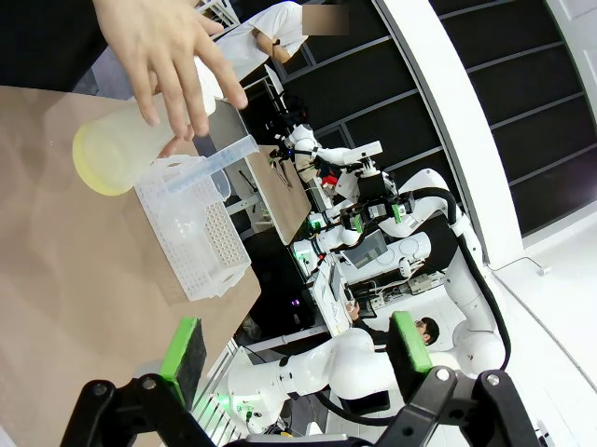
Prompt: what is distance of point (90, 251) to the camera
Options: 44 centimetres | 21 centimetres | 193 centimetres | 92 centimetres
Response: 44 centimetres

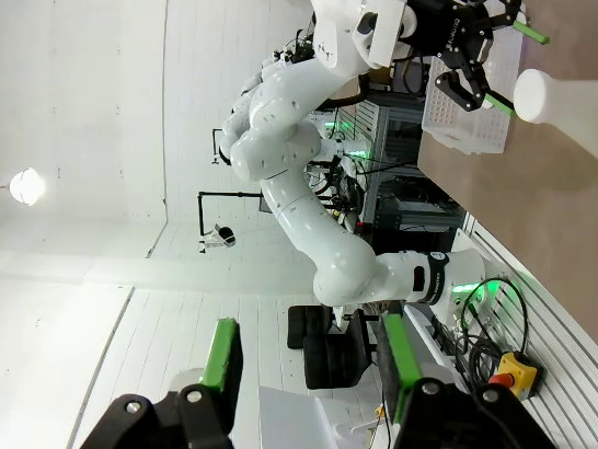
Prompt: what is distance of point (100, 125) to the camera
Options: 552 centimetres | 372 centimetres | 250 centimetres | 819 centimetres
Response: 372 centimetres

